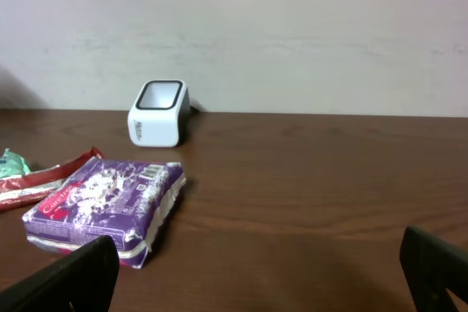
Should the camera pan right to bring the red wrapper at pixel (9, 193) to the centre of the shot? no
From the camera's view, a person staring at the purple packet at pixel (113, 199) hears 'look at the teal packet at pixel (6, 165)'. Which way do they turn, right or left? left
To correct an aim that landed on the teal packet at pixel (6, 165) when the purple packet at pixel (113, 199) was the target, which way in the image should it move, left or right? right
